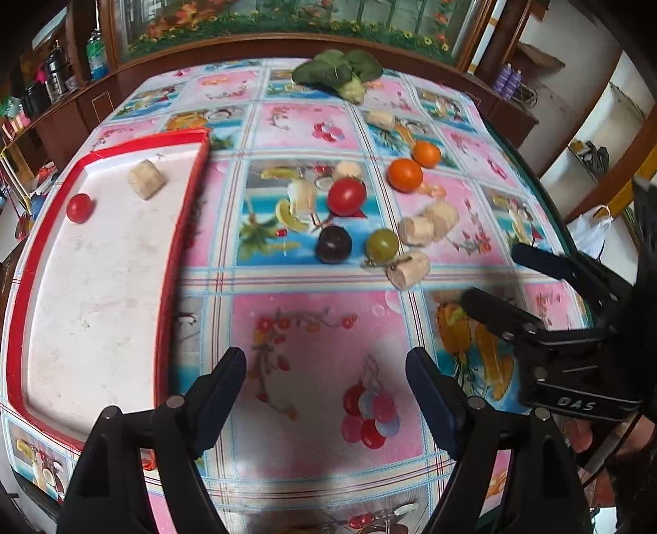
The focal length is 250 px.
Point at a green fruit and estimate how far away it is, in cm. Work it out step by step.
Position in the image: (382, 245)
Opposite edges: (382, 229), (382, 263)
Size in the image = 263 - 229 = 34 px
Actual size: about 2.5 cm
Depth = focal length * actual size / size in the image = 250 * 2.5 / 34 = 18.4 cm
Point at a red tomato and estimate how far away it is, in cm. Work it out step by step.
Position in the image: (348, 193)
Opposite edges: (331, 187), (361, 206)
Size in the image = sqrt((361 - 331)^2 + (206 - 187)^2) = 36 px
Actual size: about 2.8 cm
Depth = focal length * actual size / size in the image = 250 * 2.8 / 36 = 19.4 cm
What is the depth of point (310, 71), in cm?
29.2
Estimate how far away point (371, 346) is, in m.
0.164
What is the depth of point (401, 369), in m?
0.159
